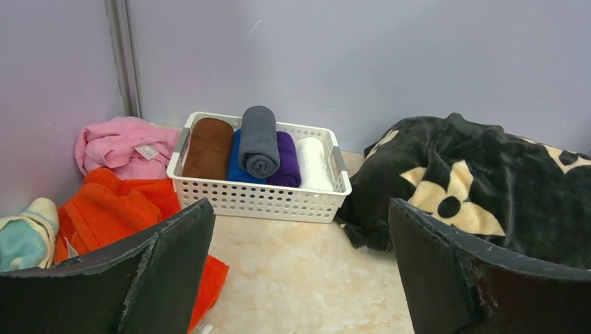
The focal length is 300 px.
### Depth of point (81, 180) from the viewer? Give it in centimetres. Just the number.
52.9

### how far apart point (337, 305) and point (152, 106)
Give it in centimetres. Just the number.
58.8

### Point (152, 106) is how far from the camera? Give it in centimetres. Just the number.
69.6

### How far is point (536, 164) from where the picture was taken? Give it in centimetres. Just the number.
46.0

